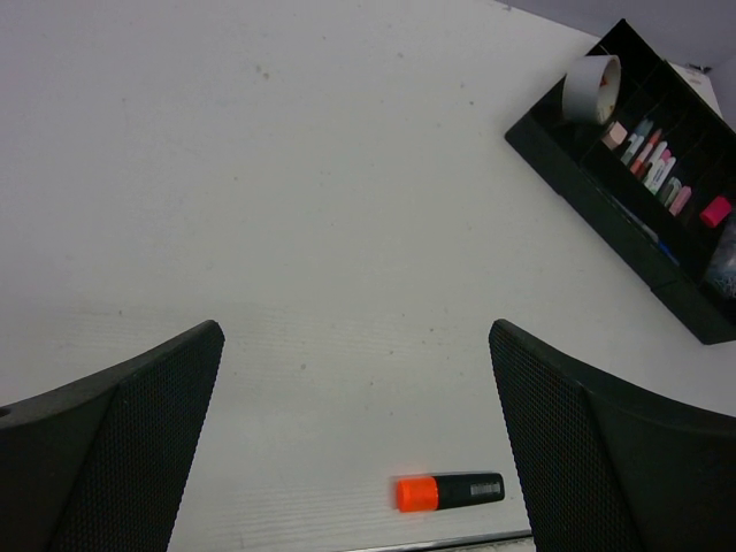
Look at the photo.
Question: will need to grip the orange-ended highlighter seen at (426,493), how wide is it
Answer: 26 millimeters.

